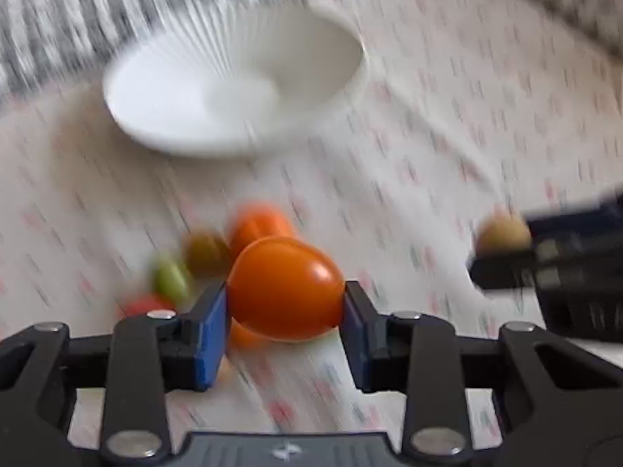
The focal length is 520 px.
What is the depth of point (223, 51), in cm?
46.8
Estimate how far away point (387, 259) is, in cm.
30.9
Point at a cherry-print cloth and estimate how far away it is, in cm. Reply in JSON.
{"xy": [32, 216], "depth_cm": 36.2}
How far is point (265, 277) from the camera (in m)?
0.134
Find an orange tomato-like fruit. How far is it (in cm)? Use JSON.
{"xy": [259, 222], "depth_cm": 30.0}
